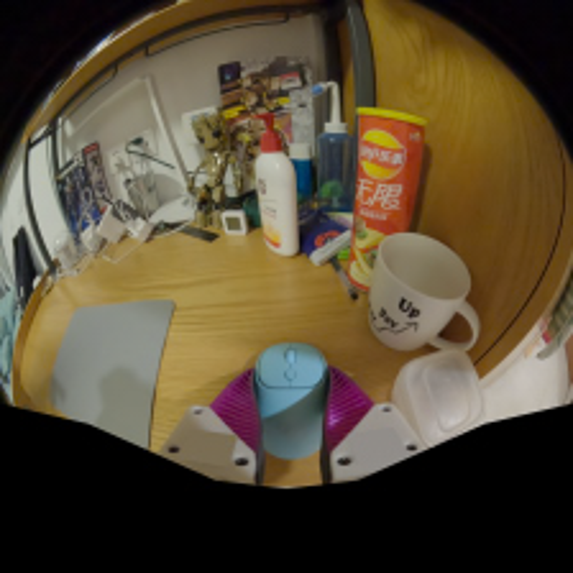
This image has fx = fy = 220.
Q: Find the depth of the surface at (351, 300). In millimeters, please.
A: That's 264 mm.
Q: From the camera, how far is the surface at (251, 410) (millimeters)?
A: Depth: 98 mm.
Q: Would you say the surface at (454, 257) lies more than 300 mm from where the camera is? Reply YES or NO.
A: NO
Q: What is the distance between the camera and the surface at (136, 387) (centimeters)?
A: The surface at (136, 387) sits about 18.7 cm away.
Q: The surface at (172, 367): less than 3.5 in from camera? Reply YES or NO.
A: NO
